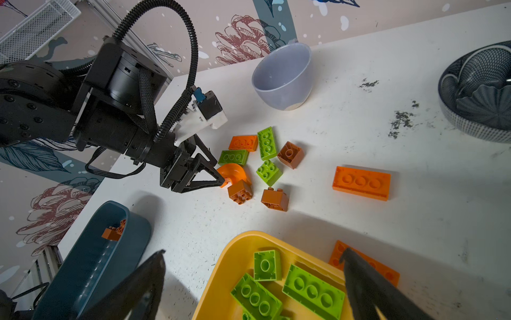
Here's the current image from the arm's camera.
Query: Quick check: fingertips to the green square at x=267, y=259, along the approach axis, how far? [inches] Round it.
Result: approximately 4 inches
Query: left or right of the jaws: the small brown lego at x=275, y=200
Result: right
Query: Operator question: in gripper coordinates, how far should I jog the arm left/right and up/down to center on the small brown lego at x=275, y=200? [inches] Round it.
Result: right by 1 inch, down by 3 inches
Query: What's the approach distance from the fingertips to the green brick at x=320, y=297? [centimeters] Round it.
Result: approximately 5 centimeters
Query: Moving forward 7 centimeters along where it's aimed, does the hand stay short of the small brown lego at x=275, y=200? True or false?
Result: true
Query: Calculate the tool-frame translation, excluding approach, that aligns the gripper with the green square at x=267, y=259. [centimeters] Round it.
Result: right by 2 centimeters, down by 13 centimeters
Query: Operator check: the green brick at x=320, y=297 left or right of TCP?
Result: right
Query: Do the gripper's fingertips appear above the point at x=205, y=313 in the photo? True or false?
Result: true
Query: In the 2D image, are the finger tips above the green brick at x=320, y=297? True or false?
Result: true
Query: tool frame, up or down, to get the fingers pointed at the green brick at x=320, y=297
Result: down
